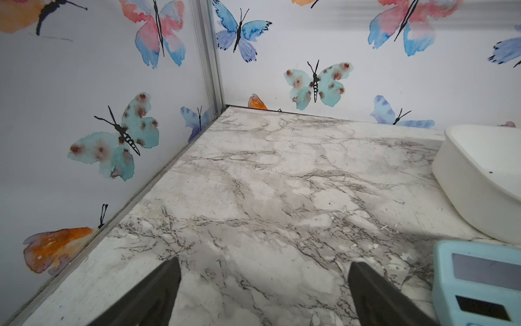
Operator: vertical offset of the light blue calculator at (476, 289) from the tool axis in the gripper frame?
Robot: The up/down offset of the light blue calculator at (476, 289) from the tool axis, in gripper coordinates, is 6.4 cm down.
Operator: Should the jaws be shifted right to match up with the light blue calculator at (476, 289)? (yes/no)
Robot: yes
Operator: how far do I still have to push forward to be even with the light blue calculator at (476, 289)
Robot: The light blue calculator at (476, 289) is 2.8 cm ahead.
